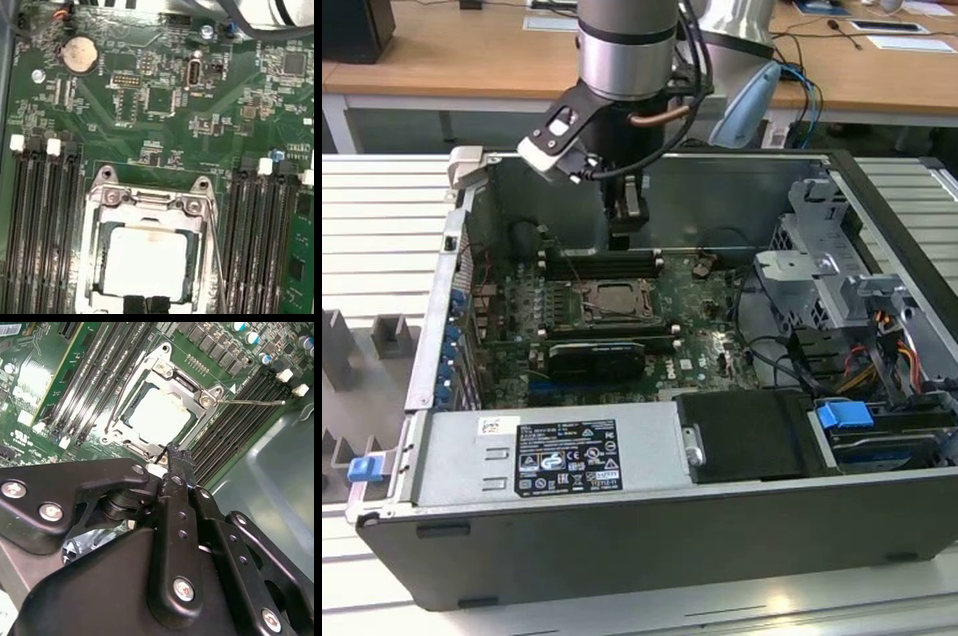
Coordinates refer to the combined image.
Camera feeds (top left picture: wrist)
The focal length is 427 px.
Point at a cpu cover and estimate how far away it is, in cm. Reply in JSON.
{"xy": [101, 211], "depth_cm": 24.1}
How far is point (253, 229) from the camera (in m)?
0.240
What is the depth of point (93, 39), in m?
0.247
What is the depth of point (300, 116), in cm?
24.2
